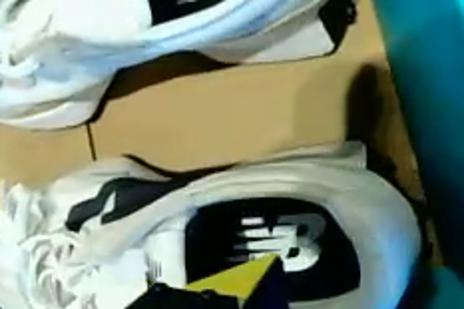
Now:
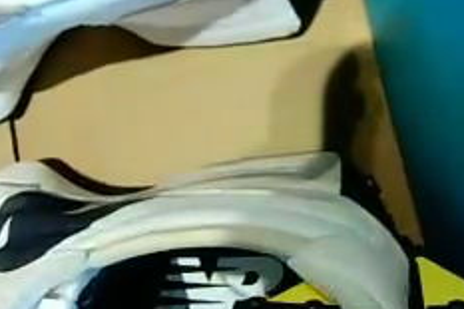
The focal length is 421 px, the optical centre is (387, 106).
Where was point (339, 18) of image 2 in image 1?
[360, 39]
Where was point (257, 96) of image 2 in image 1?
[300, 100]
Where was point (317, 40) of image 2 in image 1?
[343, 56]
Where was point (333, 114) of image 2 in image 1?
[354, 112]
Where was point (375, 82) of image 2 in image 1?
[390, 87]
